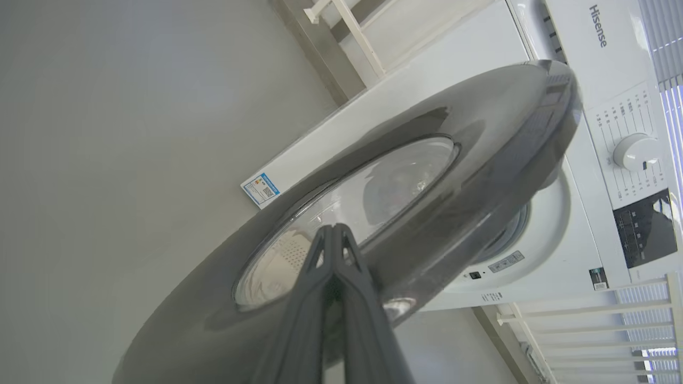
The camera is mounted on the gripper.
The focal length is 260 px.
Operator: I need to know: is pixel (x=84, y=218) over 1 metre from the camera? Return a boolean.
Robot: False
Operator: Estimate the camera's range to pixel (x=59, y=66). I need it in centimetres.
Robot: Around 47.5 centimetres
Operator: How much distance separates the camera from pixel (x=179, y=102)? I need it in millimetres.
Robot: Around 641 millimetres
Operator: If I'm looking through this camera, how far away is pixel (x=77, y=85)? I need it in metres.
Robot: Around 0.492 metres
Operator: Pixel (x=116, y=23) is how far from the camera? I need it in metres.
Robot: Around 0.574 metres
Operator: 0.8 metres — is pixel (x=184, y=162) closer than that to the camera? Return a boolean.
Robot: True
